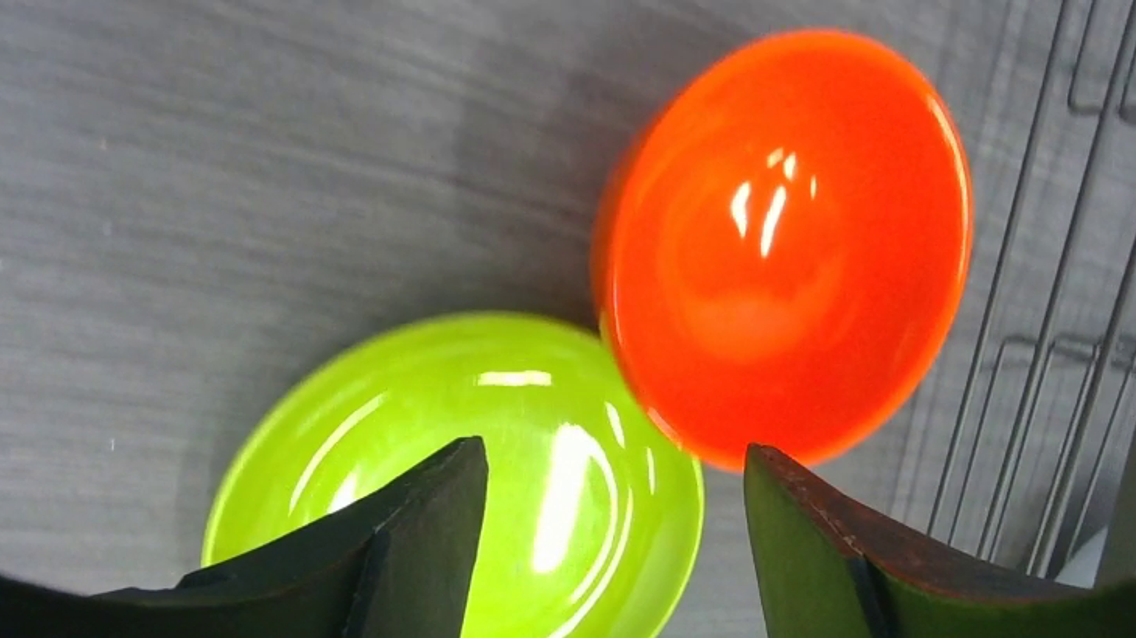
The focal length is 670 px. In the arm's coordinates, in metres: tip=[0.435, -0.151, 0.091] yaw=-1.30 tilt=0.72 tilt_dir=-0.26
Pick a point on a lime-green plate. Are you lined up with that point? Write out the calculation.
Lime-green plate: pixel (501, 377)
Where the gripper would land if lowered straight down: (529, 386)
Error right in the image ≈ -0.008 m
Error up in the image ≈ 0.004 m
Image right, in the arm's axes = (cos(yaw), sin(yaw)) = (cos(-1.30), sin(-1.30)) = (0.267, -0.964)
Image up, in the arm's axes = (-sin(yaw), cos(yaw)) = (0.964, 0.267)
Move = error right × image right + error up × image up = -0.008 × (0.267, -0.964) + 0.004 × (0.964, 0.267) = (0.002, 0.009) m
New position = tip + move = (0.435, -0.151) + (0.002, 0.009) = (0.437, -0.142) m
Length of the move = √(0.002² + 0.009²) = 0.009 m
Lined up (within 0.02 m)? 0.009 < 0.02, so yes
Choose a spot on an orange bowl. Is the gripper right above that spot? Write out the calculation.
Orange bowl: pixel (781, 241)
Where the gripper would land if lowered straight down: (529, 386)
Error right in the image ≈ 0.073 m
Error up in the image ≈ 0.043 m
Image right, in the arm's axes = (cos(yaw), sin(yaw)) = (cos(-1.30), sin(-1.30)) = (0.267, -0.964)
Image up, in the arm's axes = (-sin(yaw), cos(yaw)) = (0.964, 0.267)
Move = error right × image right + error up × image up = 0.073 × (0.267, -0.964) + 0.043 × (0.964, 0.267) = (0.061, -0.059) m
New position = tip + move = (0.435, -0.151) + (0.061, -0.059) = (0.496, -0.210) m
Length of the move = √(0.061² + (-0.059)²) = 0.085 m
Lined up (within 0.02 m)? 0.085 ≥ 0.02, so no
